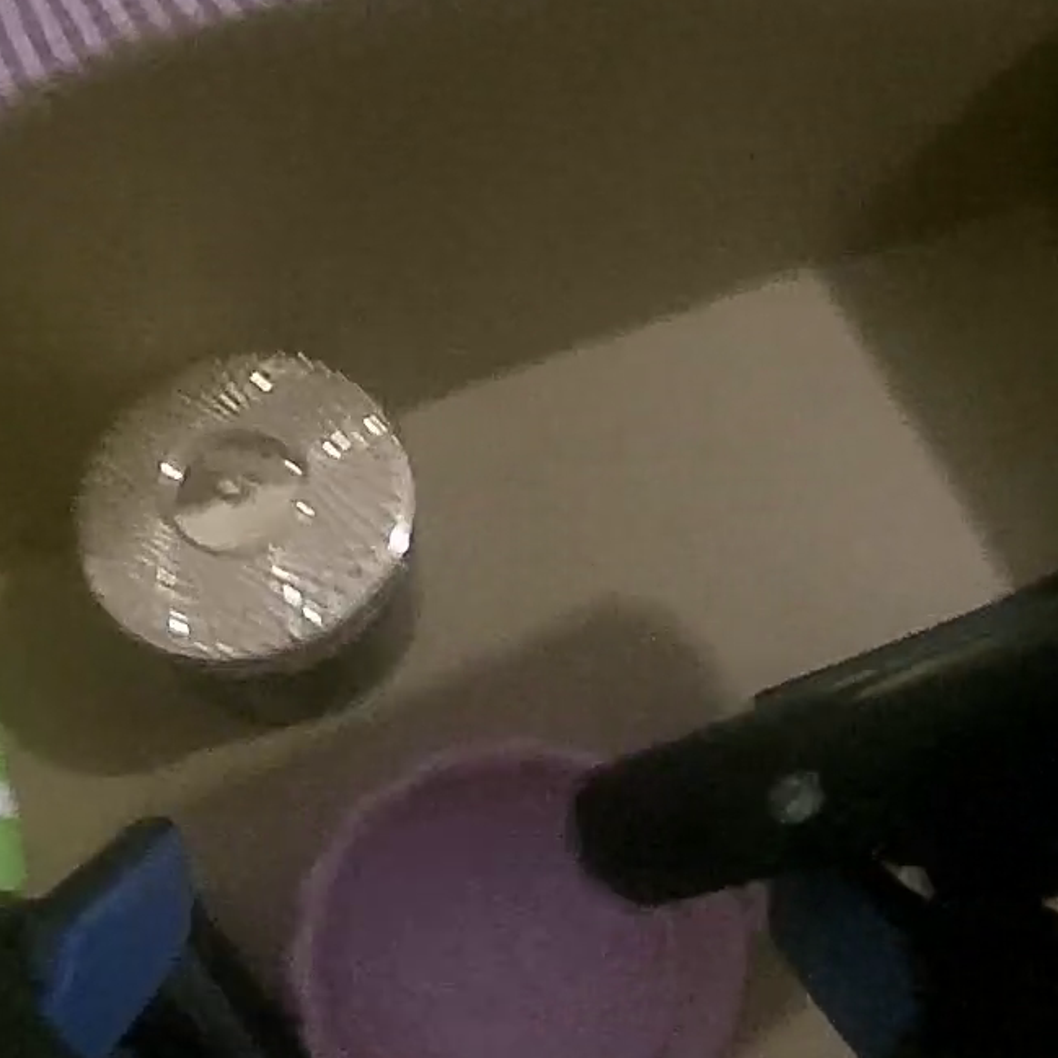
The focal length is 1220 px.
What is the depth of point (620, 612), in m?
0.233
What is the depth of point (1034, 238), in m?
0.267
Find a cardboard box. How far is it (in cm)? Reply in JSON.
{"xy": [753, 256], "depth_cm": 25.5}
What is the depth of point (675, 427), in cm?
24.9
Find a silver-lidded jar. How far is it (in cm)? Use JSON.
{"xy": [245, 507], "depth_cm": 20.0}
